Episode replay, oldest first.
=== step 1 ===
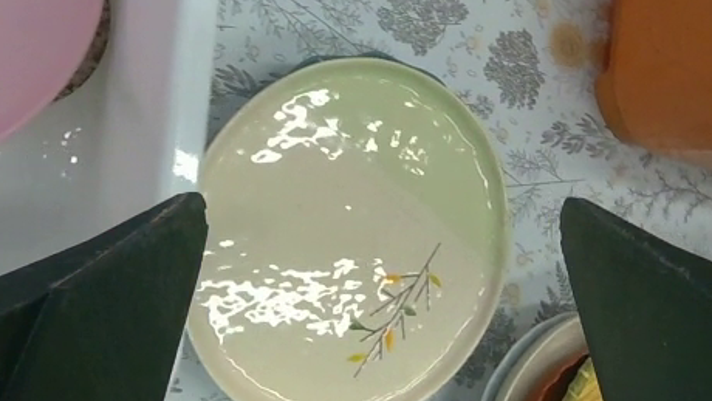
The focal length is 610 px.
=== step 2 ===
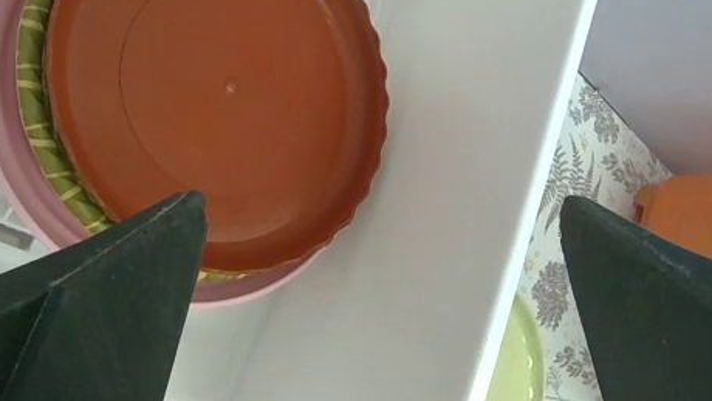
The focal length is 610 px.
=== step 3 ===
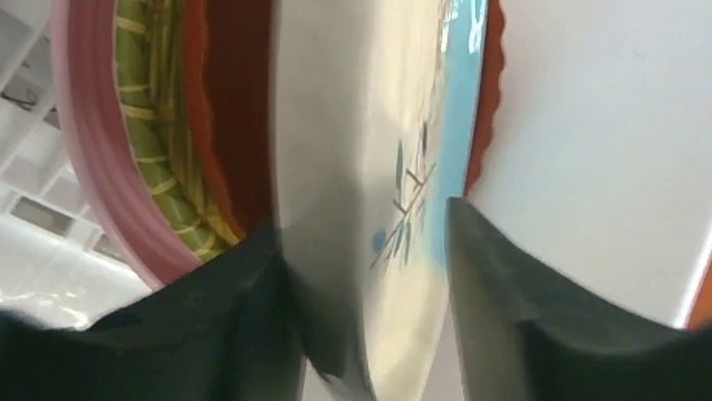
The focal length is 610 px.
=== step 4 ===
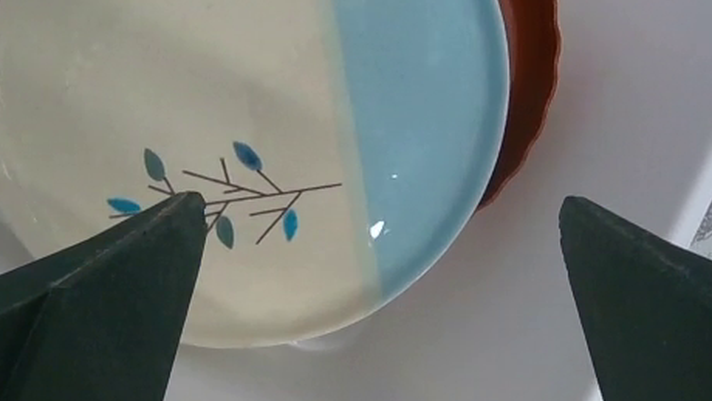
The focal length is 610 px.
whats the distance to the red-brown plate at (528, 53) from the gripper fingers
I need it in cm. roughly 16.4 cm
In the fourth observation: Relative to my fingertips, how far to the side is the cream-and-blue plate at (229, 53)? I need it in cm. left 6.0 cm
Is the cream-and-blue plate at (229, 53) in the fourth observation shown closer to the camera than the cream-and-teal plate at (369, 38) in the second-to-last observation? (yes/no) no
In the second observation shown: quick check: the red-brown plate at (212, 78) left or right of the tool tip left
